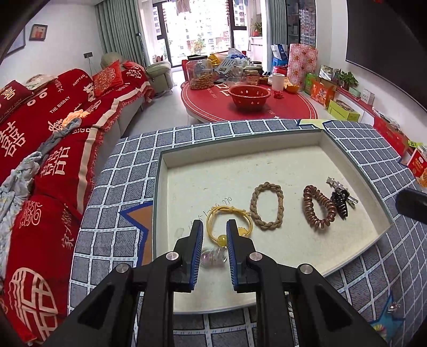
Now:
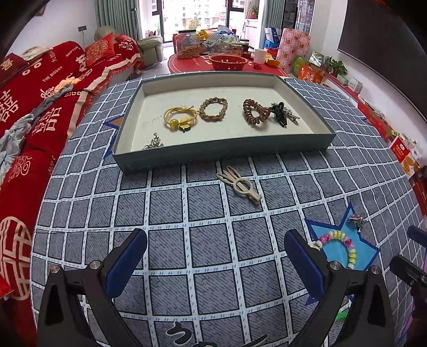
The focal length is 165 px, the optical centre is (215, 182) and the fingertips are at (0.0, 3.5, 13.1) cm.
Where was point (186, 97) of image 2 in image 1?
[224, 177]
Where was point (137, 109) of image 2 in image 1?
[164, 200]
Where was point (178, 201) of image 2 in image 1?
[243, 342]
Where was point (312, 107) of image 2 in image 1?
[370, 184]
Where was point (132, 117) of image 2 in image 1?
[160, 219]
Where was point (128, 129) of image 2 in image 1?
[160, 242]
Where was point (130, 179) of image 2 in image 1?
[181, 318]
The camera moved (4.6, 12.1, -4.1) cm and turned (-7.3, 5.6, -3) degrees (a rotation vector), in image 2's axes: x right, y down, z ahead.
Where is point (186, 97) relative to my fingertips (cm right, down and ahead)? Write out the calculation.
Same point in image 1: (224, 177)
Lens distortion: too large to triangulate
Depth by eye ~ 27.3 cm
Right of the camera ~ -5.4 cm
Down from the camera ~ -15.8 cm
Offset = (right, down, depth) - fingertips = (-5.4, -15.8, 27.3) - (0.0, 3.5, 13.1) = (-5.4, -19.3, 14.2) cm
Between the fingers? no
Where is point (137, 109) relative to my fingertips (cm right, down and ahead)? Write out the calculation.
Same point in image 1: (164, 200)
Lens distortion: too large to triangulate
Depth by eye ~ 23.9 cm
Right of the camera ~ -13.2 cm
Down from the camera ~ -12.4 cm
Offset = (right, down, depth) - fingertips = (-13.2, -12.4, 23.9) - (0.0, 3.5, 13.1) = (-13.2, -15.9, 10.8) cm
Between the fingers? no
